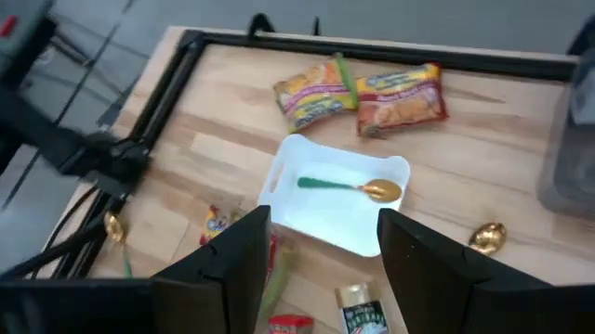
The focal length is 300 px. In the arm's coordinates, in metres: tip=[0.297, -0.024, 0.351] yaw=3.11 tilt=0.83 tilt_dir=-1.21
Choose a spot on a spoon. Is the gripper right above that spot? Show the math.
Spoon: at (351, 186)
Where the gripper would land: (407, 272)
Error right in the picture ≈ -0.068 m
Error up in the picture ≈ 0.132 m
Picture right, in the arm's axes = (cos(yaw), sin(yaw)) = (cos(3.11), sin(3.11)) = (-1.000, 0.032)
Picture up, in the arm's axes = (-sin(yaw), cos(yaw)) = (-0.032, -1.000)
Move = error right · picture right + error up · picture up = -0.068 · (-1.000, 0.032) + 0.132 · (-0.032, -1.000) = (0.064, -0.134) m
New position = tip + move = (0.297, -0.024) + (0.064, -0.134) = (0.361, -0.158) m
Length of the move = √(0.064² + (-0.134)²) = 0.148 m
Lined up (within 0.02 m)? 0.148 ≥ 0.02, so no
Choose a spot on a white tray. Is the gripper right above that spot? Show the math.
White tray: at (289, 167)
Where the gripper would land: (407, 272)
Error right in the picture ≈ -0.160 m
Error up in the picture ≈ 0.167 m
Picture right, in the arm's axes = (cos(yaw), sin(yaw)) = (cos(3.11), sin(3.11)) = (-1.000, 0.032)
Picture up, in the arm's axes = (-sin(yaw), cos(yaw)) = (-0.032, -1.000)
Move = error right · picture right + error up · picture up = -0.160 · (-1.000, 0.032) + 0.167 · (-0.032, -1.000) = (0.155, -0.172) m
New position = tip + move = (0.297, -0.024) + (0.155, -0.172) = (0.452, -0.196) m
Length of the move = √(0.155² + (-0.172)²) = 0.232 m
Lined up (within 0.02 m)? 0.232 ≥ 0.02, so no
